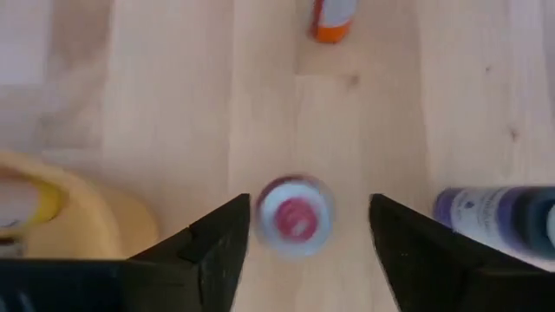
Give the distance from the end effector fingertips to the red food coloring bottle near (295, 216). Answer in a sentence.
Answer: The straight-line distance between the gripper tips and the red food coloring bottle near (295, 216) is 1.7cm.
